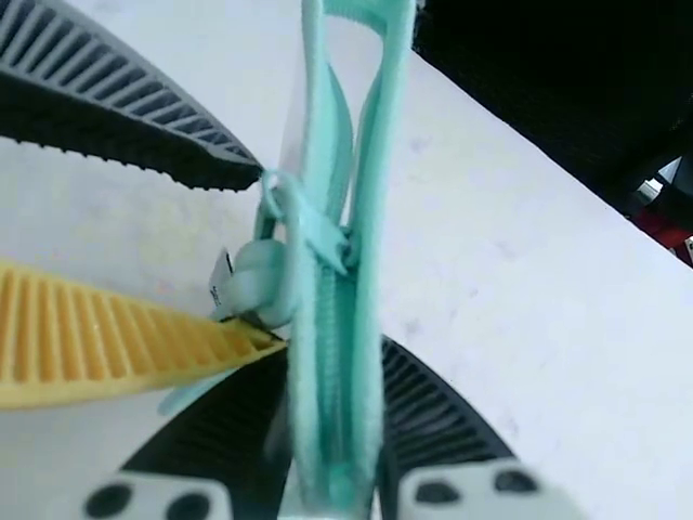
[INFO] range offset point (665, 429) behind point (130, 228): 5.3 centimeters
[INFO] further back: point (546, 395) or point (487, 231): Point (487, 231)
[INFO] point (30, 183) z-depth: 28.4 centimeters
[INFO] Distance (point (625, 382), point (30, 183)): 40.9 centimeters
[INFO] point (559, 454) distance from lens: 30.8 centimeters
